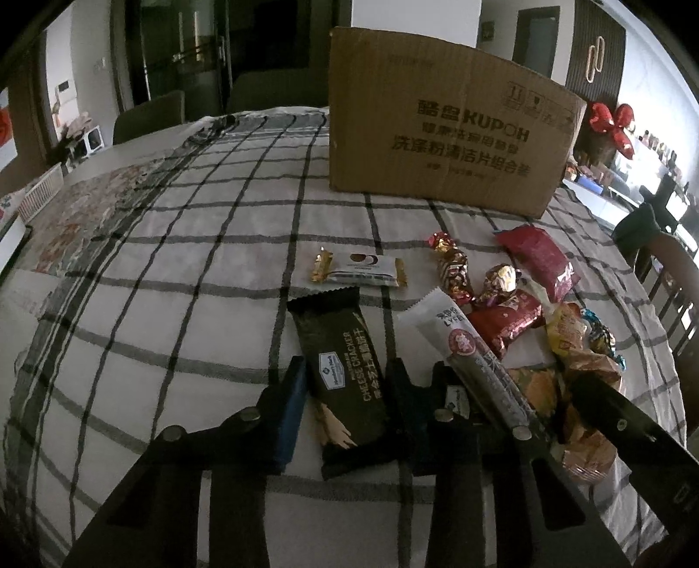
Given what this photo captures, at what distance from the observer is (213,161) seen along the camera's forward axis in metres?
0.295

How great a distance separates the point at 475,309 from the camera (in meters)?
0.140

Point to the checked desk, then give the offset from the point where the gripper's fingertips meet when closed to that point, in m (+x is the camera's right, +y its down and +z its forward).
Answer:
(184,271), offset (-0.114, -0.053, 0.034)

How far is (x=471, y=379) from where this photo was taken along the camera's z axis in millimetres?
100

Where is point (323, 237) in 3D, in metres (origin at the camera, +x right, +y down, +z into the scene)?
(-0.017, -0.043, 0.189)

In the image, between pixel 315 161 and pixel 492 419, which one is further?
pixel 315 161

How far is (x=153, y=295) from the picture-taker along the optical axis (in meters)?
0.150

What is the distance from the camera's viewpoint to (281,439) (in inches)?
2.76

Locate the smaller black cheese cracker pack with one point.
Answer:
(345,380)

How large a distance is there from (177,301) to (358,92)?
19.1 cm

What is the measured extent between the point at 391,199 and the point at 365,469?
0.208 m

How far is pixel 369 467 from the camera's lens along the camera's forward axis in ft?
0.312

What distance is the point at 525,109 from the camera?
0.140 meters

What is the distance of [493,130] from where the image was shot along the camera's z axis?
163mm

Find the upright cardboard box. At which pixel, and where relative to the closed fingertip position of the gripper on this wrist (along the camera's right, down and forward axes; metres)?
(441, 136), offset (0.076, -0.163, 0.046)

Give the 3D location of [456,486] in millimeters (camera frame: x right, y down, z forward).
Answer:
(26, 46, 49)

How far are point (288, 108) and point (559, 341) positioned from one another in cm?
64.8

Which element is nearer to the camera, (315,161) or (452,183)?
(452,183)

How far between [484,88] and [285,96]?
59.7 cm

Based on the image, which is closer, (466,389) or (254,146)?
(466,389)
